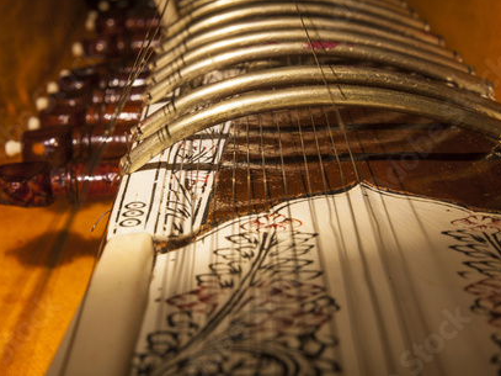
(1) What depth does the camera see the ivory colored strip at [110, 312] at?
Solution: Somewhere near 7.3 inches.
